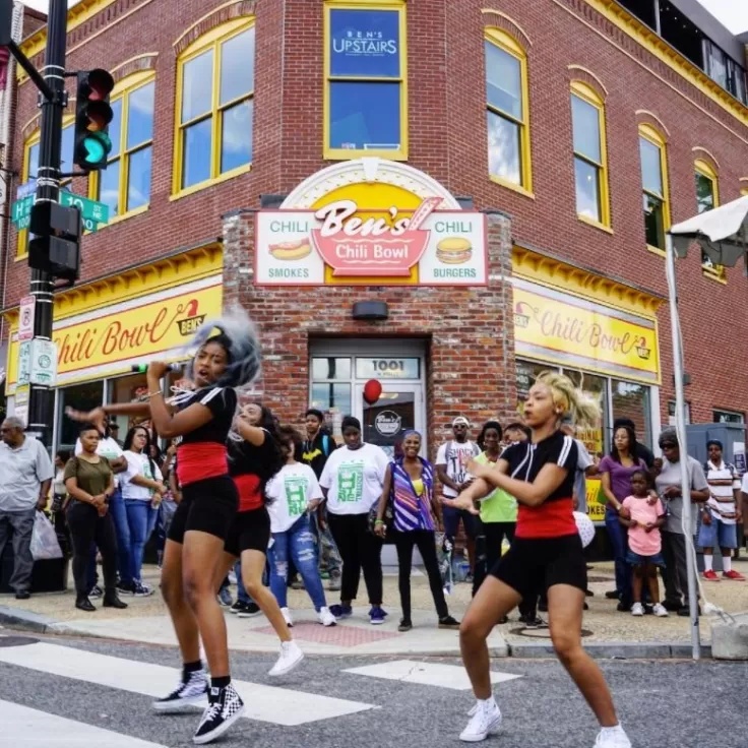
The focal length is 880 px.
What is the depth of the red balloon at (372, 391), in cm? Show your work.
Endpoints: (372, 378), (372, 405)
Actual size ≈ 35.8 cm
Size in the image = 405 - 378 = 27 px
Distance from the camera = focal length * actual size / size in the image = 880 * 35.8 / 27 = 1166.8 cm
